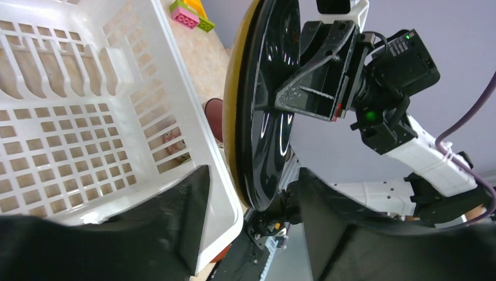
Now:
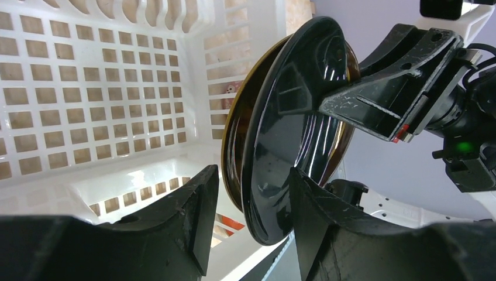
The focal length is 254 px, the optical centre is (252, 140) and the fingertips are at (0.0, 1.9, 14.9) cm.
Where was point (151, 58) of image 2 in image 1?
[87, 121]
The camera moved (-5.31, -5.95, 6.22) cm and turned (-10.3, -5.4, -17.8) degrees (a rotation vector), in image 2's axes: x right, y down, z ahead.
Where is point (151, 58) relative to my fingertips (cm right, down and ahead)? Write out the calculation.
In image 1: (87, 121)
Lens distortion: small
Corrected for the turn = (87, 121) rotated by (10.3, 5.4, 17.8) degrees = (132, 31)
Parallax in y = 31 - 58 = -27 px
Pixels from centre = 31 - 140 = -109 px
Depth = (focal length * move down - pixels from centre * move ahead) / parallax = (254 * (-5.95) - (-109) * 6.22) / (-27) = (-1511.3 - (-677.98)) / (-27) = -833.32 / (-27) = 30.9 cm
Right of the camera ~ -12.4 cm
Down from the camera ~ -10.0 cm
Offset = (right, down, depth) - fingertips = (-12.4, -10.0, 30.9) - (0.0, 1.9, 14.9) = (-12.4, -11.9, 16.0) cm
Between the fingers? no
